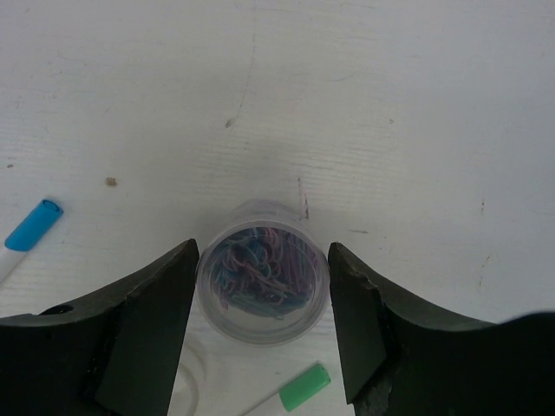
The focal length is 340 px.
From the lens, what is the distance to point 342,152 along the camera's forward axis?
197 millimetres

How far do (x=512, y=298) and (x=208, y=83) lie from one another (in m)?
0.225

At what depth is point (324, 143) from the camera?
19.6 centimetres

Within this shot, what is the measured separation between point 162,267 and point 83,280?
11.8 centimetres

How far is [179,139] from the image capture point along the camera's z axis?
19.2 cm

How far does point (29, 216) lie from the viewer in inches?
7.25

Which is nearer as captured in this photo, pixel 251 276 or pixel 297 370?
pixel 251 276

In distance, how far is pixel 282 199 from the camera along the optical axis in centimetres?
19.8

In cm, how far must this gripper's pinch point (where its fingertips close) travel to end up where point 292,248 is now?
1.4

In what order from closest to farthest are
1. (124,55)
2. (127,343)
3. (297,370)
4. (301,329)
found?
(127,343) < (301,329) < (124,55) < (297,370)

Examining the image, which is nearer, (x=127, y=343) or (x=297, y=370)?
(x=127, y=343)

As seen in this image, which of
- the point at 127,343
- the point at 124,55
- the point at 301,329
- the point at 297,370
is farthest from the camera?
the point at 297,370

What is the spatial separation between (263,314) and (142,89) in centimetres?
13.8

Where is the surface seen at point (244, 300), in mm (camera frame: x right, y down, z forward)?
(-15, 41, 160)

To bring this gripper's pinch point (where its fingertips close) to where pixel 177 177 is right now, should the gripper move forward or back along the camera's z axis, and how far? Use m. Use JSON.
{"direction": "forward", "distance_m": 0.044}

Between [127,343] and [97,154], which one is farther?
[97,154]

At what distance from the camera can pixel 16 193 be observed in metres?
0.190

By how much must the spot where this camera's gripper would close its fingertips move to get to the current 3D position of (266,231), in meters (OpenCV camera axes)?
(0.001, -0.008, 0.005)

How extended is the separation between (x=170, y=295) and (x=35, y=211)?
125mm

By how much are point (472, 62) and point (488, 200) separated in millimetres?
82

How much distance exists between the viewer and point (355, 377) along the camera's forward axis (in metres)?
0.104

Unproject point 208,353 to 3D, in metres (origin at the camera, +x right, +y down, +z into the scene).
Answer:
(-0.042, 0.084, 0.204)

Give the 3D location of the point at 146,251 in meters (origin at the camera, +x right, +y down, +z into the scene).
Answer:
(-0.076, 0.022, 0.197)

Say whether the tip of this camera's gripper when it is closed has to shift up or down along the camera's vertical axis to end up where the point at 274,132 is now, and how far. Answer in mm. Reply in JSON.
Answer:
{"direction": "up", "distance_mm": 63}

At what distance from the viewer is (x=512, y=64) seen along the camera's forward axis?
19.7 centimetres

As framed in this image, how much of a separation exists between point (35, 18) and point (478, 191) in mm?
269

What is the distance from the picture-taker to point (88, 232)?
0.636 feet
